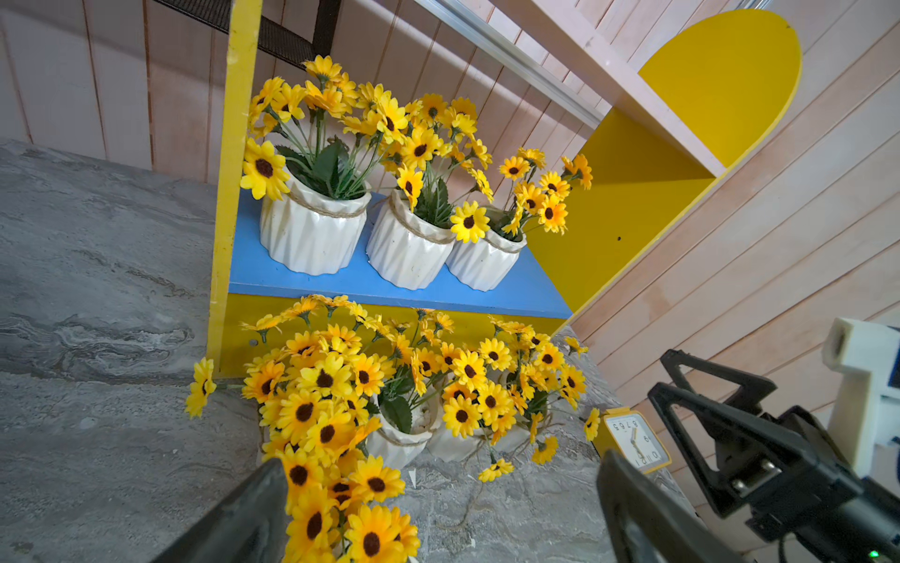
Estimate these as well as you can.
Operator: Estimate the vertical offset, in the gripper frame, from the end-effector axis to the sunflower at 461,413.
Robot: 0.155 m down
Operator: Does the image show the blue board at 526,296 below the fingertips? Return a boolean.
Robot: false
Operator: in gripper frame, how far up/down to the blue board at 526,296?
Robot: 0.143 m down
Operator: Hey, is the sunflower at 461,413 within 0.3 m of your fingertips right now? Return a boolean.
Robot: true
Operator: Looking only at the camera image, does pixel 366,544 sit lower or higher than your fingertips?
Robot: lower
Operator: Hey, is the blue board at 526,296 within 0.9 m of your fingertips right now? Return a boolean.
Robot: true
